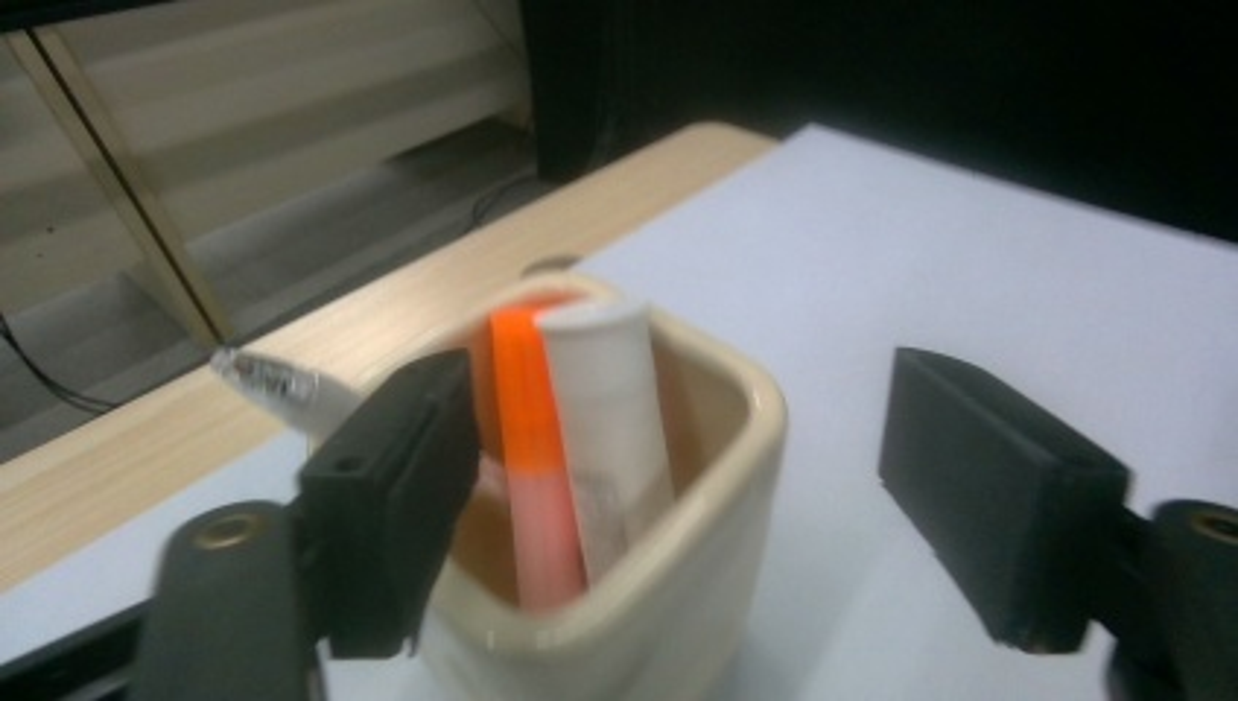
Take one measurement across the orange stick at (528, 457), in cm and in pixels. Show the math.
True span ≈ 1.4 cm
Endpoints: (503, 461), (561, 454)
Span in pixels = √((561 - 503)² + (461 - 454)²) = 58 px
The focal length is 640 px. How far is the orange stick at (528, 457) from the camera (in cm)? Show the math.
Depth = focal length · true span / span in pixels = 640 · 1.4 / 58 = 15.4 cm
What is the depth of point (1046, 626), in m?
0.071
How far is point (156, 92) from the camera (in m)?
1.105
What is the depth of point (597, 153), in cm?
145.5
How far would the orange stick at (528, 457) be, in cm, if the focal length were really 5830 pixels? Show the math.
Depth = focal length · true span / span in pixels = 5830 · 1.4 / 58 = 140.7 cm
